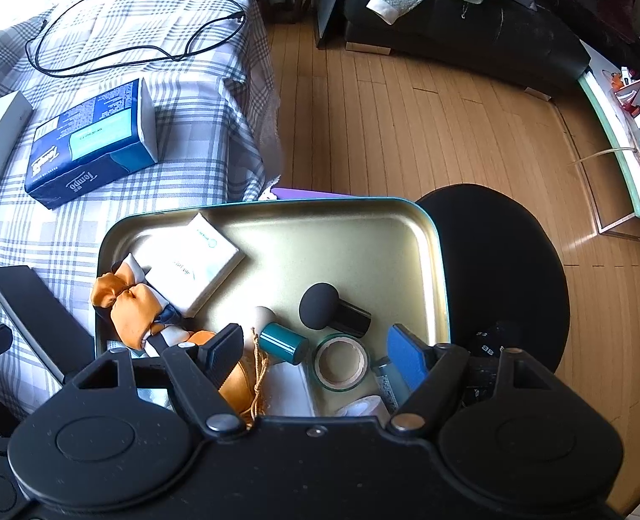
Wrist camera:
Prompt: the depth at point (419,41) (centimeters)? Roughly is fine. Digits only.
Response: 80

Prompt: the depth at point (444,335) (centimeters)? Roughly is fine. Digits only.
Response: 24

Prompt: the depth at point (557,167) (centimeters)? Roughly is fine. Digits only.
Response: 88

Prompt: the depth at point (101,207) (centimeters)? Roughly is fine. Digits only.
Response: 28

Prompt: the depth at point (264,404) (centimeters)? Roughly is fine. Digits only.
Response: 21

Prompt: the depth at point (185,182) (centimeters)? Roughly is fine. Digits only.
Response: 30

